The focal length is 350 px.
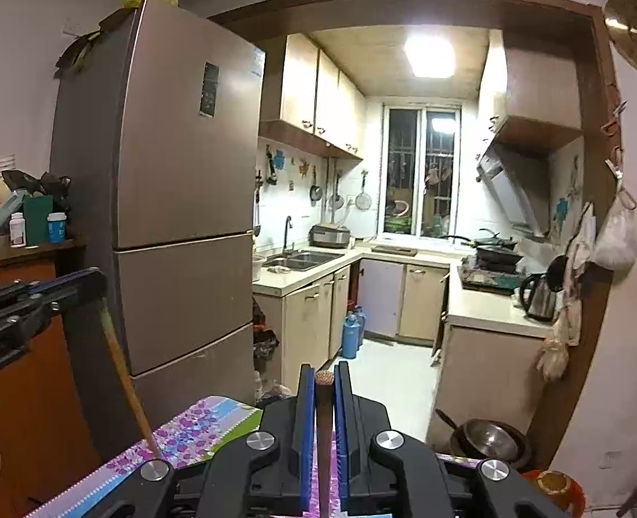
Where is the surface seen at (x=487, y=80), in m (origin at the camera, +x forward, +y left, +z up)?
(1.812, -1.077, 1.165)

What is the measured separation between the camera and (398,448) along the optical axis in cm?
7.2

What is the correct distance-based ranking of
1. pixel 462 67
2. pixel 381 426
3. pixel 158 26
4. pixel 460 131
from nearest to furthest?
pixel 381 426 → pixel 158 26 → pixel 462 67 → pixel 460 131

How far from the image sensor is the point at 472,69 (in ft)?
7.008

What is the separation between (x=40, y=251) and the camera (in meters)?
0.705

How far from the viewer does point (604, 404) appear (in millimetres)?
897

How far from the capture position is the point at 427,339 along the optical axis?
2.921 metres

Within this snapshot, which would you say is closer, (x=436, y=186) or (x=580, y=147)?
(x=580, y=147)

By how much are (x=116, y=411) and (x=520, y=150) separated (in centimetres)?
230.2

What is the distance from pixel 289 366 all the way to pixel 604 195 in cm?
171.9

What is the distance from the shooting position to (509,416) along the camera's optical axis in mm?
1344

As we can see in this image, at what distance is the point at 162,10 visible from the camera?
0.692 metres

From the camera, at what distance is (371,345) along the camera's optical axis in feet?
9.811

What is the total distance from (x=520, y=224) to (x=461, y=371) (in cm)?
121.3

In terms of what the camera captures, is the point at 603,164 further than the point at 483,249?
No

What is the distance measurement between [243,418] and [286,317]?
3.294ft

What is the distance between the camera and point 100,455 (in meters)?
0.956

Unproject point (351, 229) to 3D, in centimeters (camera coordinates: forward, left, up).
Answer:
(345.8, -33.4, 29.9)

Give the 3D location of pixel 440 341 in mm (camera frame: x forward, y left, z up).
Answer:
(2669, -1012, -670)

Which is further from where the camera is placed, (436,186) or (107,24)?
(436,186)

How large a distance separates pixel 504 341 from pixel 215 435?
4.010 feet

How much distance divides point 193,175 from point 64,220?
406 mm

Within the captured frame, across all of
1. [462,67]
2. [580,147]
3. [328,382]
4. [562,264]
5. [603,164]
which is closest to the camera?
[328,382]
